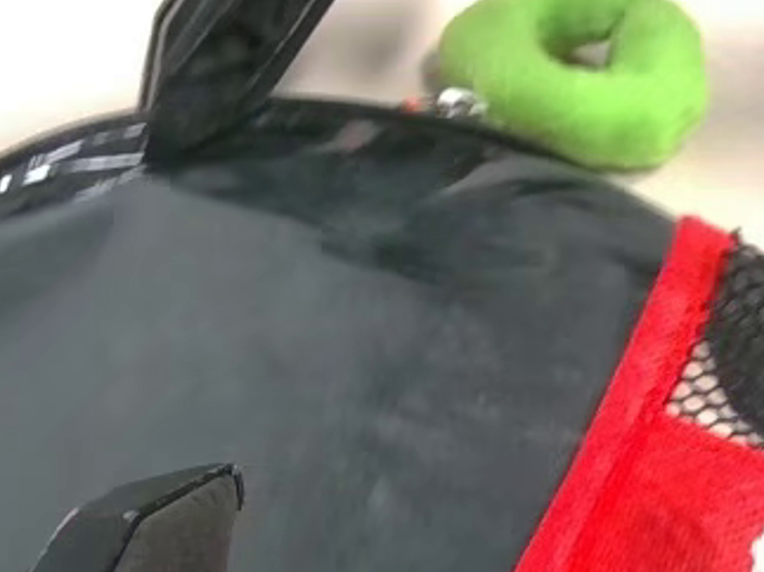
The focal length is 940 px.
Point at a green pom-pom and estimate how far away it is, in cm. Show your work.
Location: (618, 117)
Opposite edges: (450, 83), (702, 68)
Size in pixels = √((702 - 450)² + (83 - 68)²) = 252 px
Real size ≈ 6.2 cm
Distance = focal length · real size / size in pixels = 940 · 6.2 / 252 = 23.1 cm
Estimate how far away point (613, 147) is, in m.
0.220
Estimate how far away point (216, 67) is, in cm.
20.7
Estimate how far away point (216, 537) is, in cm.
9.6
